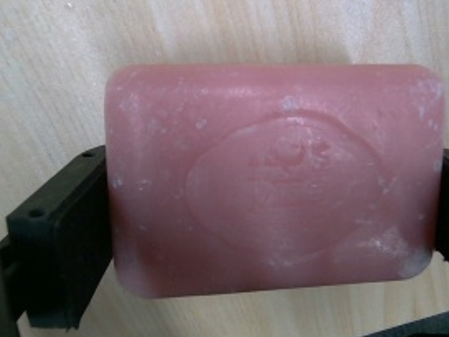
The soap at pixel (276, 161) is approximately 4.9 cm in width.
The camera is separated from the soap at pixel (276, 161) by 7.5 cm.
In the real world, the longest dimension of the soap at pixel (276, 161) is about 7.3 cm.
